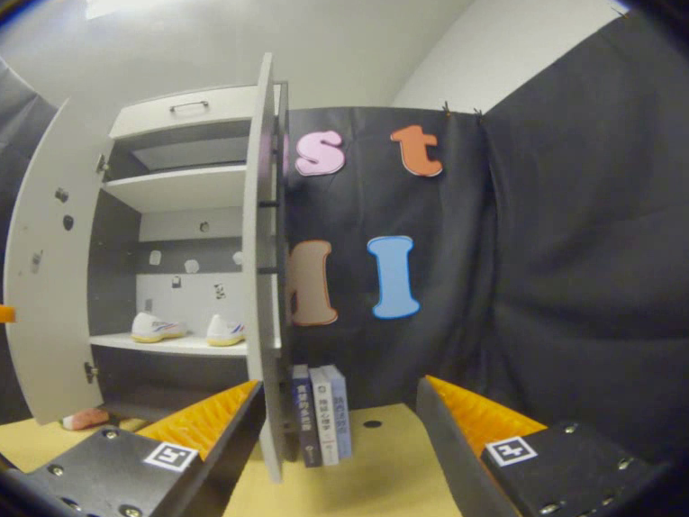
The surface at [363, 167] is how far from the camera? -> roughly 42.3 inches
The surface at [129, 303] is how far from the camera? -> roughly 29.2 inches
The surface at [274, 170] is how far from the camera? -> roughly 25.4 inches
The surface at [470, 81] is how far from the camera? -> roughly 49.1 inches
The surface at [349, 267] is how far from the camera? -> roughly 39.9 inches
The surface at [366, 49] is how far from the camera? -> roughly 67.7 inches
